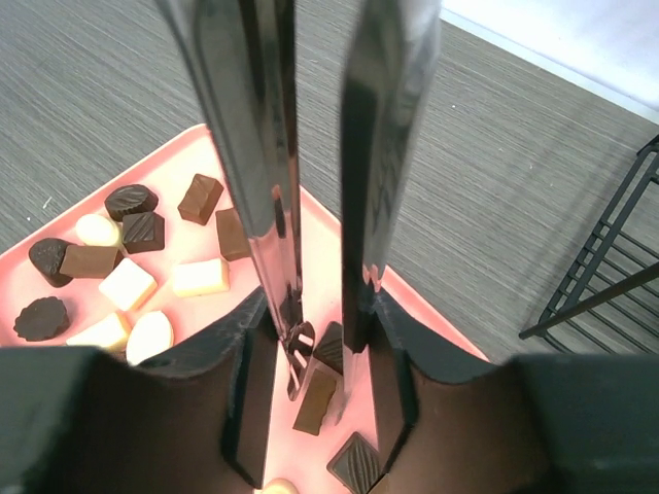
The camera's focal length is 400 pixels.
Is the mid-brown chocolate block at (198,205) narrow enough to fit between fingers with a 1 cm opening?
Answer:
No.
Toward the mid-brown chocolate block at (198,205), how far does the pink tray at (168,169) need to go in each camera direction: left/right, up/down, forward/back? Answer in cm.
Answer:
Right: 3.3 cm, down: 3.2 cm, back: 2.8 cm.
